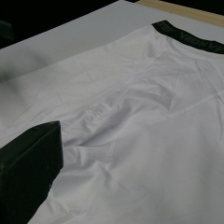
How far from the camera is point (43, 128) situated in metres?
0.082

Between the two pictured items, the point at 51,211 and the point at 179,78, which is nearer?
the point at 51,211

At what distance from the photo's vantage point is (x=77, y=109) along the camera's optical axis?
301 mm

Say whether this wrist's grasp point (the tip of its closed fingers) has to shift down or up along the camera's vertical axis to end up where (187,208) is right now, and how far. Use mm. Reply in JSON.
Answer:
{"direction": "down", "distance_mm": 81}

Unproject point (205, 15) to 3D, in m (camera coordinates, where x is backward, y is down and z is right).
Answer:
(-0.486, -0.247, 0.238)

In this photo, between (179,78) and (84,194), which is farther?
(179,78)

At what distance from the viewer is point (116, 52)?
39.9cm

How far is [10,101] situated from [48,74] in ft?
0.261

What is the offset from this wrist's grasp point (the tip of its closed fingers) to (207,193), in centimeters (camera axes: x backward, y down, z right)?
(-6.8, 7.0, 6.4)

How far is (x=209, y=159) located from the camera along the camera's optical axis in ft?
0.659

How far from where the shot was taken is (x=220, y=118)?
0.232 metres

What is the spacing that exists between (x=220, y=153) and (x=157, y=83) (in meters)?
0.140

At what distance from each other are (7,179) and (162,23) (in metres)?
0.449

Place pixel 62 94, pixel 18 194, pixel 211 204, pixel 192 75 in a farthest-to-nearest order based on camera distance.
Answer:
pixel 62 94 → pixel 192 75 → pixel 211 204 → pixel 18 194

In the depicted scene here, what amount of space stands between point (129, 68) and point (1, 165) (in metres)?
0.308

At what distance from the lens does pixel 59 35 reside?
518mm

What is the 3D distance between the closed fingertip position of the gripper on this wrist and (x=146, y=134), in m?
0.135

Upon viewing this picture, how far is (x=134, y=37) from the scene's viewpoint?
16.82 inches

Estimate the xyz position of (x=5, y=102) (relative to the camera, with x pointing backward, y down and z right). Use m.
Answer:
(-0.358, -0.016, -0.171)

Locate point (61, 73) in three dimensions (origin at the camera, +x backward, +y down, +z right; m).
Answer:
(-0.387, -0.071, -0.091)

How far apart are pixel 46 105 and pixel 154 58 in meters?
0.196

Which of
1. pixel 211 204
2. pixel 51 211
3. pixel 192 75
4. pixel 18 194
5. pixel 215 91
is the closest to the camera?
pixel 18 194

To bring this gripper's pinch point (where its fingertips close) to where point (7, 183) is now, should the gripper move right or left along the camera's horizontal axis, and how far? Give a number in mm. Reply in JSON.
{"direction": "left", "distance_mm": 52}

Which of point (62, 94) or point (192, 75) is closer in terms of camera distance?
point (192, 75)

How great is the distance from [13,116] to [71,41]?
233mm

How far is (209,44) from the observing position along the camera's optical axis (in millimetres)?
341

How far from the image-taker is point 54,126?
8.4 cm
